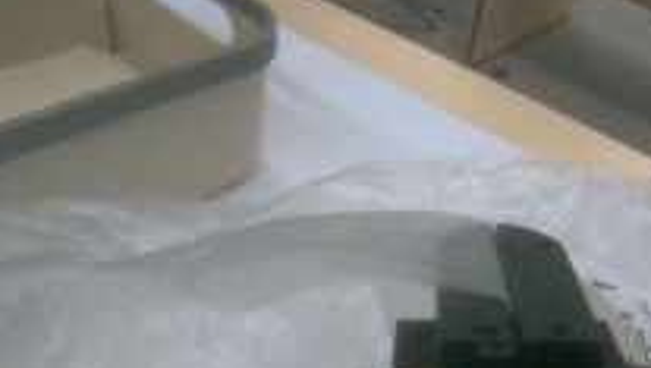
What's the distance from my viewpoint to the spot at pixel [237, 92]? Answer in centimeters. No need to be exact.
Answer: I'd say 36 cm.
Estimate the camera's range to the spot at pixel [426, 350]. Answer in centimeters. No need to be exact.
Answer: 8 cm or so.
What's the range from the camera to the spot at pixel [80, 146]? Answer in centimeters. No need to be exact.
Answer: It's 31 cm away.
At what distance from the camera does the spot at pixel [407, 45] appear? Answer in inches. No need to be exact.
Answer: Approximately 23 in.
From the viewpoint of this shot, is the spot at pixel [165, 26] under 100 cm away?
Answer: Yes.
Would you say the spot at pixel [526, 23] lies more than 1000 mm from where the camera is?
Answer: Yes.
